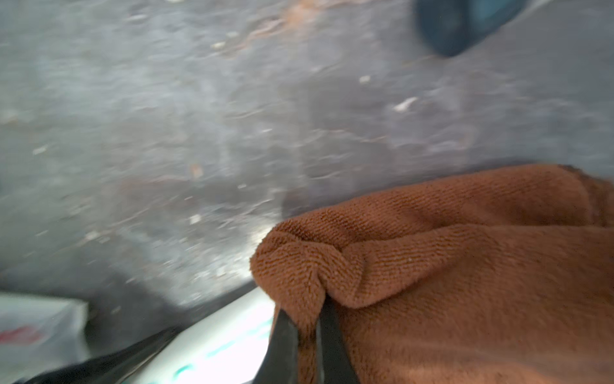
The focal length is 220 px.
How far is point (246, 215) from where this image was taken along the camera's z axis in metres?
0.111

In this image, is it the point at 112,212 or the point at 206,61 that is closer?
the point at 206,61

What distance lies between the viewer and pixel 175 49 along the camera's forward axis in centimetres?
9.4

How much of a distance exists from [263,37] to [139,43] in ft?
0.185

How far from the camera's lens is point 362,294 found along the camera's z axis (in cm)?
8.0

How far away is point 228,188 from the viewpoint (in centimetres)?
10.8

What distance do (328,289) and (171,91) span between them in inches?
4.12

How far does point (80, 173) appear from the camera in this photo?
11.2 cm

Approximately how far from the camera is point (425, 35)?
0.080 meters

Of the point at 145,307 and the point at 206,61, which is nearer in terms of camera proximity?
the point at 206,61

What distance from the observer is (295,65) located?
0.302ft

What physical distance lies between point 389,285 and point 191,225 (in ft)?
0.324

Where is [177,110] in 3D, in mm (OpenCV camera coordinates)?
(-61, -36, 100)

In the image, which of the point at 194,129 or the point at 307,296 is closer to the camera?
the point at 307,296

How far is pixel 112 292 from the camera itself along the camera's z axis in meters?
0.130

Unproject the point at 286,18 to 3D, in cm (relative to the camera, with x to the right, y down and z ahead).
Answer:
(-0.8, -6.6, 8.8)

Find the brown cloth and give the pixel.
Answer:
(469, 300)

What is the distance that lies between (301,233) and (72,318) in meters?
0.158
